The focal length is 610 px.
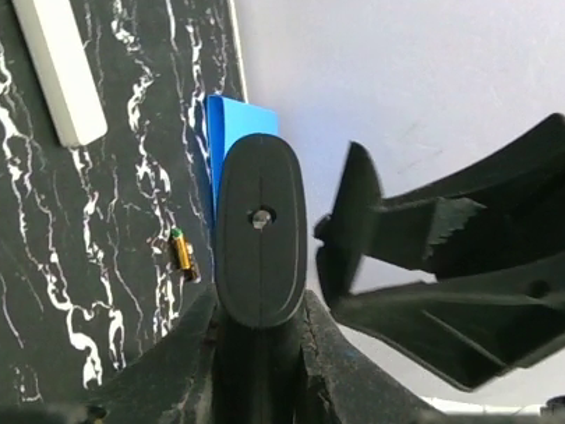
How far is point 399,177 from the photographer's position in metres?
0.799

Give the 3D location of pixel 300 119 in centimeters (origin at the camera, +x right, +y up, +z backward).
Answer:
(2.4, 12.6, -82.6)

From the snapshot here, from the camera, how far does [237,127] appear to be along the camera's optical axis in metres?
0.702

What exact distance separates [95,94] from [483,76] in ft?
1.553

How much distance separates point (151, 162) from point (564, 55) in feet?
1.564

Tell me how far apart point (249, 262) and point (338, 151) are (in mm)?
738

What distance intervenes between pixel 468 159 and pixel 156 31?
0.409 meters

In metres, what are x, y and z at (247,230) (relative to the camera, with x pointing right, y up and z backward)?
(-0.006, -0.003, -0.095)

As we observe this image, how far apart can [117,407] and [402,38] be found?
73.3 centimetres

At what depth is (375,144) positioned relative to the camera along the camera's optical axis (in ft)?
2.617

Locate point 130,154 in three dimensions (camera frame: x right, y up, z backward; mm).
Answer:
(-135, 51, -534)

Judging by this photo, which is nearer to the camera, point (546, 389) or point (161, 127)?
point (161, 127)

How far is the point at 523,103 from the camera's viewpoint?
717mm

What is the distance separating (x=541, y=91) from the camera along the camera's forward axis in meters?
0.707

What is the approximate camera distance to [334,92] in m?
0.799

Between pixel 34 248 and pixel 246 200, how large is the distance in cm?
36.4

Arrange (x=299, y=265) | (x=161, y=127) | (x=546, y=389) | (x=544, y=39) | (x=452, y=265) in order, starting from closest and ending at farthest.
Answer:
(x=299, y=265) < (x=452, y=265) < (x=161, y=127) < (x=544, y=39) < (x=546, y=389)

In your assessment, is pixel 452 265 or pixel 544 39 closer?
pixel 452 265

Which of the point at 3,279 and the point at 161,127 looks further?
the point at 161,127

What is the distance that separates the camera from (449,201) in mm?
274

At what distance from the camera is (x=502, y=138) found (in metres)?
0.737

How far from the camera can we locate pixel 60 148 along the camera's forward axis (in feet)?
1.469

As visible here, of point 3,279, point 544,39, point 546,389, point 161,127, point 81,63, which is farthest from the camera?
point 546,389
